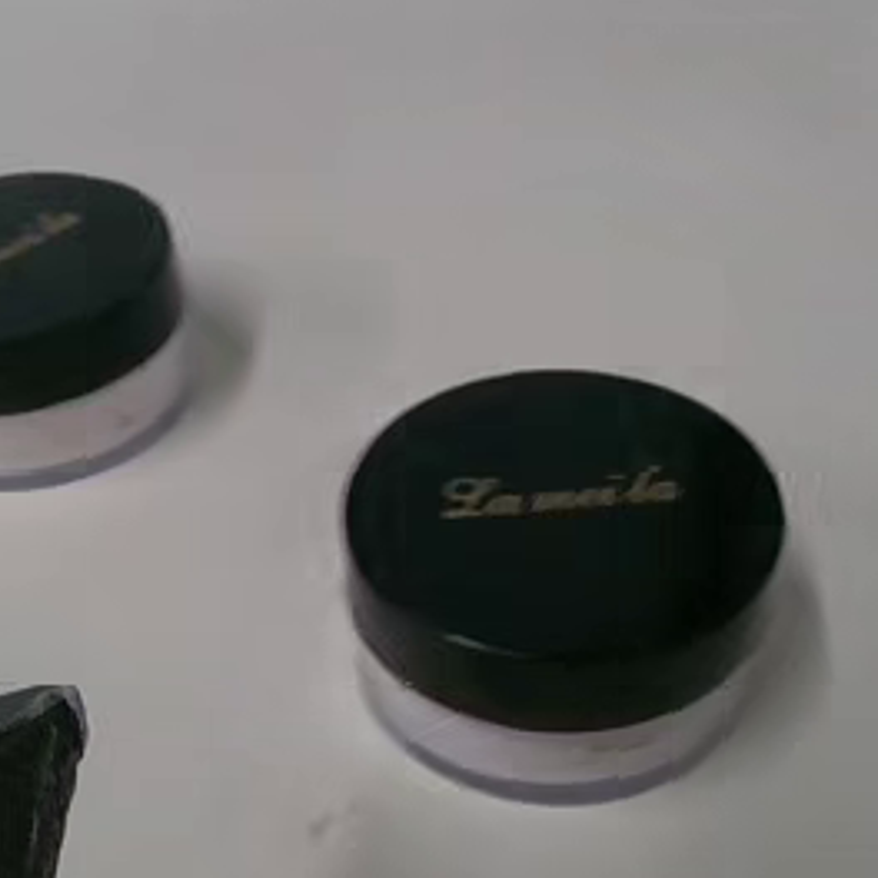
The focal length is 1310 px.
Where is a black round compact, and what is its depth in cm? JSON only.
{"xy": [563, 533], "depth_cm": 16.2}
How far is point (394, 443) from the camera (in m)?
0.175
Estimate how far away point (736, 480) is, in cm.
16.5
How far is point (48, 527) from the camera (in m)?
0.211
